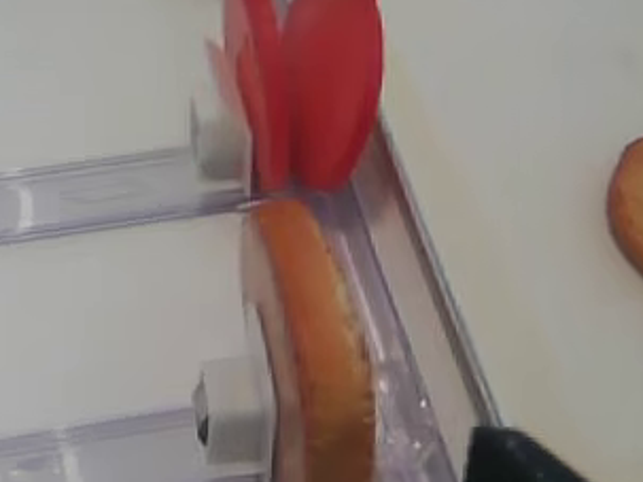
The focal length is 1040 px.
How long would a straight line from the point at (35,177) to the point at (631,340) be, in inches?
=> 8.9 in
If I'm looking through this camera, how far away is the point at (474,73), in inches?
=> 17.8 in
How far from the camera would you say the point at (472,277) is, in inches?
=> 15.4 in
